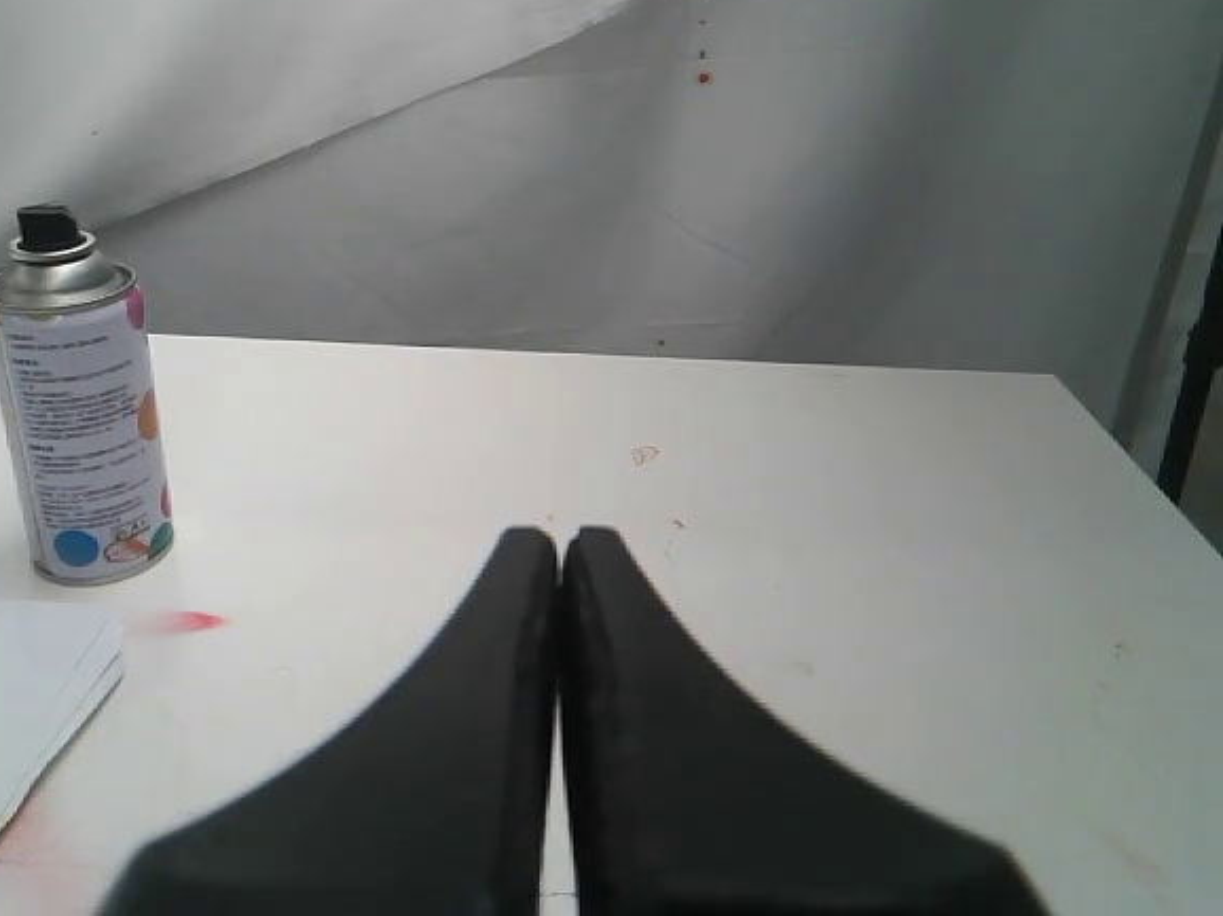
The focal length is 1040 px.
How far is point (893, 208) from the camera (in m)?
0.959
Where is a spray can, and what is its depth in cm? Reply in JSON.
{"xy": [77, 415], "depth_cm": 43.0}
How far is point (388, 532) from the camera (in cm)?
51.1
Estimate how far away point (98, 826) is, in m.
0.351
